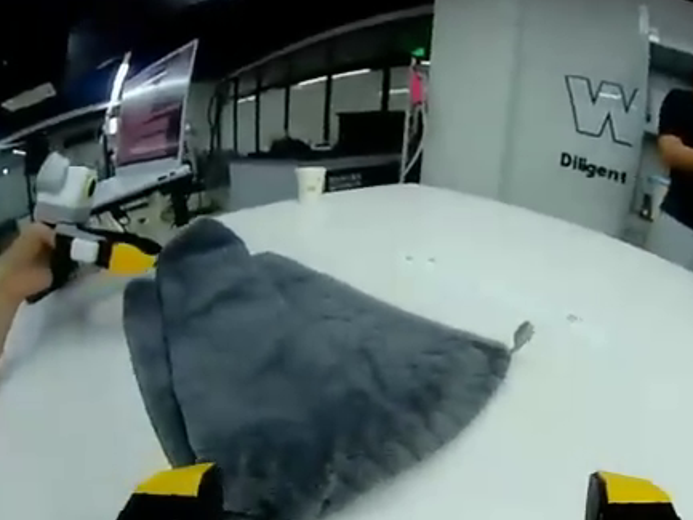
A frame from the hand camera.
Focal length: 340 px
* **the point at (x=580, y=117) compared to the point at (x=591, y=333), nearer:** point at (x=591, y=333)
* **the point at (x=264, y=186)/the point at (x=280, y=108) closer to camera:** point at (x=264, y=186)
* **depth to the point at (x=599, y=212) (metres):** 1.93
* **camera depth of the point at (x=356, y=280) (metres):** 0.40
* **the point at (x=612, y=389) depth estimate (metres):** 0.20
